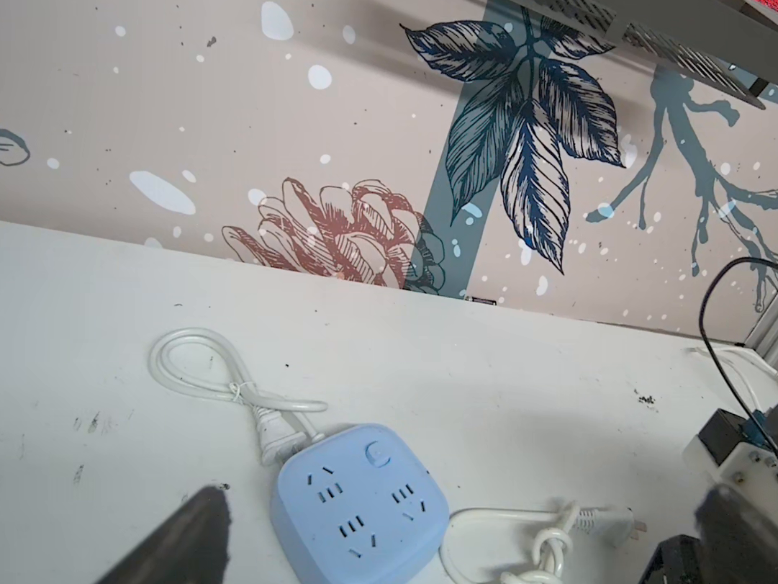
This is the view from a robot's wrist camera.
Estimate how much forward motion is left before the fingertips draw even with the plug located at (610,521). 18.8 centimetres forward.
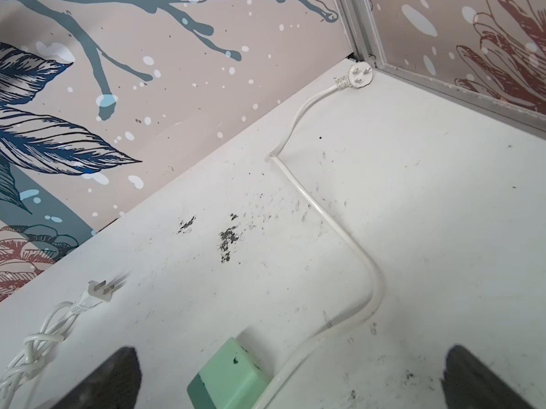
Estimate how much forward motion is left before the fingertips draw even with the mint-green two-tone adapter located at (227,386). 6.6 centimetres forward.
